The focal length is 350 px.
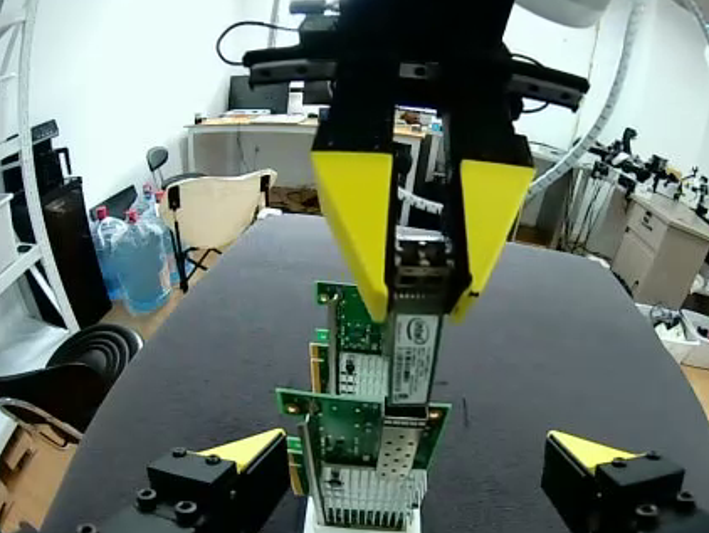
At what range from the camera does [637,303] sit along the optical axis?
1478mm

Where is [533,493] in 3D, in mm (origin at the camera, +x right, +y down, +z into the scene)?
(136, 179, 210)

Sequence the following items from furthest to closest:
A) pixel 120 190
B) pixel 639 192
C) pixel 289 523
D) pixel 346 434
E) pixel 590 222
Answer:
pixel 590 222 > pixel 120 190 > pixel 639 192 > pixel 289 523 > pixel 346 434

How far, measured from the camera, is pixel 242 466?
76mm

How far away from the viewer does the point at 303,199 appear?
308.7cm

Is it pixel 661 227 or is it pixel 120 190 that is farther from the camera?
pixel 120 190

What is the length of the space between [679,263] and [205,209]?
2.333 meters

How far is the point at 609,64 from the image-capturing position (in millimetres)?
1991

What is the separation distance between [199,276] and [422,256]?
1948 mm

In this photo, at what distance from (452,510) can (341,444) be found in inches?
5.65

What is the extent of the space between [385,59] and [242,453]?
0.148 m

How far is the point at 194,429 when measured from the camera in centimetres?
26.0

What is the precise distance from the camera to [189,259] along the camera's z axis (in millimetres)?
1464

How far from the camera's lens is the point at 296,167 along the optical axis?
10.029ft

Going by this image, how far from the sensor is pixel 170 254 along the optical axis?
166.8 cm

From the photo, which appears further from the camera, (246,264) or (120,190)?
(120,190)

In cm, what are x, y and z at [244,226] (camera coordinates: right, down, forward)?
(-48.1, -18.0, 148.3)

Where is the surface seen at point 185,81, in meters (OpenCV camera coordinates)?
(-1.369, -1.456, 2.273)

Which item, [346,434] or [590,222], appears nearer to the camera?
[346,434]

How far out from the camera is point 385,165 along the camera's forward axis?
0.115 metres

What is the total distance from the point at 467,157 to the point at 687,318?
228.1 centimetres

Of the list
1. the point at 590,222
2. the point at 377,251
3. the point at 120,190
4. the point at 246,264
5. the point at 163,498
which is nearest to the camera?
the point at 163,498

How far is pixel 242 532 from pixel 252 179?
1.392 meters
